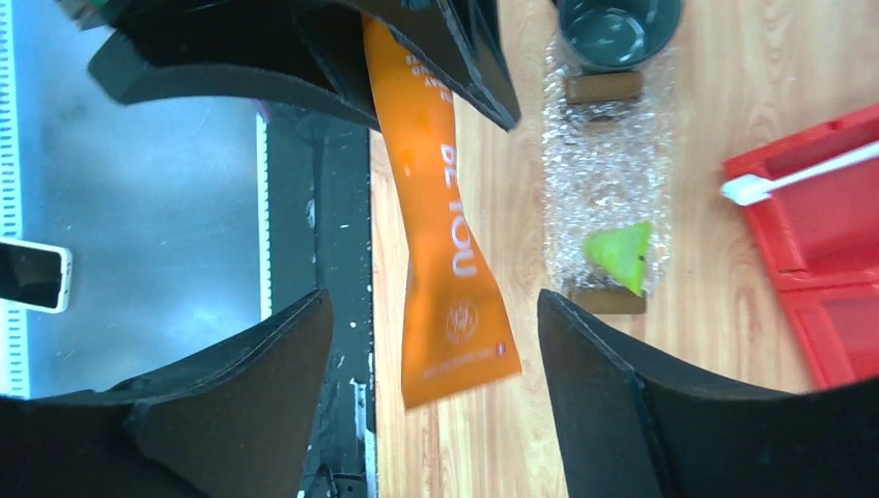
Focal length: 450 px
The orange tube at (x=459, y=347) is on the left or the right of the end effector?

To center on the orange tube at (x=459, y=347), the arm must translate right.

